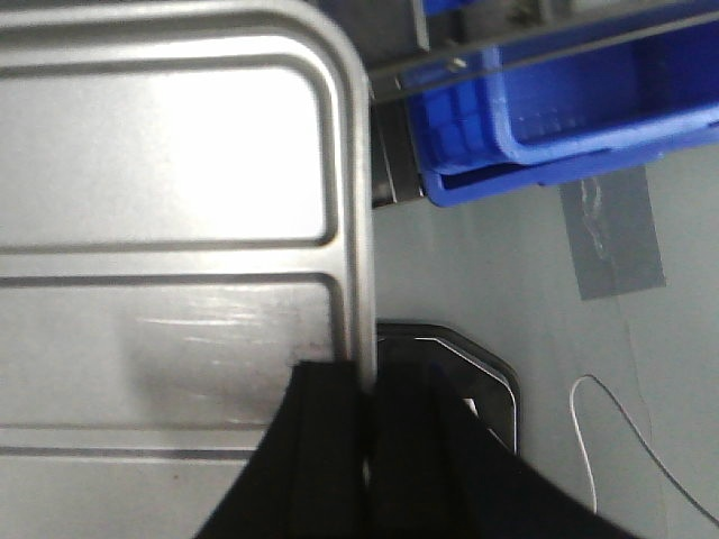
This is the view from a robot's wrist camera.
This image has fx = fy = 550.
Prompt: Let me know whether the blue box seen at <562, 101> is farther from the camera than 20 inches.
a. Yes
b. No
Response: a

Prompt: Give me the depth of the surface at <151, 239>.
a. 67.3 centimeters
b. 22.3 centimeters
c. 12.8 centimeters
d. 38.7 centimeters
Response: c

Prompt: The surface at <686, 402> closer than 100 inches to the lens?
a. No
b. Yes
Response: b

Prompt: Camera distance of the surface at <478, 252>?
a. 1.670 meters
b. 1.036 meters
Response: b

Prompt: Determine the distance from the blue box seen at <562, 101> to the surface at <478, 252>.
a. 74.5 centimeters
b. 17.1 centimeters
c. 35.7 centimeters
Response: c

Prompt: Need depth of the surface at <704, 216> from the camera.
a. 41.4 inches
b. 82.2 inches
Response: a

